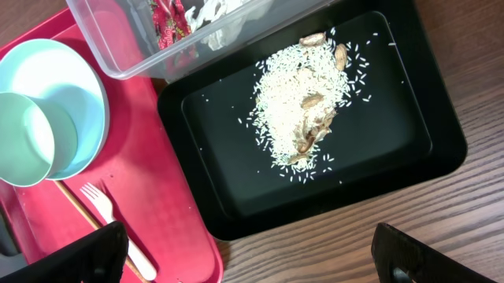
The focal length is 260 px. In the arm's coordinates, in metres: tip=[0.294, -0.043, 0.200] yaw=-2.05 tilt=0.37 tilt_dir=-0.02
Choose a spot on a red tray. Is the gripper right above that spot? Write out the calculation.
Red tray: pixel (135, 170)
Where the gripper would land: (280, 154)
Gap right in the picture ≈ -0.191 m
Gap up in the picture ≈ -0.028 m
Picture right, in the arm's axes = (cos(yaw), sin(yaw)) = (cos(-2.05), sin(-2.05)) = (-0.461, -0.887)
Picture up, in the arm's axes = (-sin(yaw), cos(yaw)) = (0.887, -0.461)
Move = gap right * picture right + gap up * picture up = -0.191 * (-0.461, -0.887) + (-0.028) * (0.887, -0.461) = (0.063, 0.182) m
Target = tip + move = (0.294, -0.043) + (0.063, 0.182) = (0.357, 0.139) m
Length of the move = sqrt(0.063^2 + 0.182^2) = 0.193 m
Lined up (within 0.02 m)? 0.193 >= 0.02, so no
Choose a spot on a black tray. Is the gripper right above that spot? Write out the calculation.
Black tray: pixel (396, 145)
Where the gripper would land: (280, 154)
Gap right in the picture ≈ 0.124 m
Gap up in the picture ≈ 0.015 m
Picture right, in the arm's axes = (cos(yaw), sin(yaw)) = (cos(-2.05), sin(-2.05)) = (-0.461, -0.887)
Picture up, in the arm's axes = (-sin(yaw), cos(yaw)) = (0.887, -0.461)
Move = gap right * picture right + gap up * picture up = 0.124 * (-0.461, -0.887) + 0.015 * (0.887, -0.461) = (-0.044, -0.117) m
Target = tip + move = (0.294, -0.043) + (-0.044, -0.117) = (0.250, -0.160) m
Length of the move = sqrt((-0.044)^2 + (-0.117)^2) = 0.125 m
Lined up (within 0.02 m)? 0.125 >= 0.02, so no
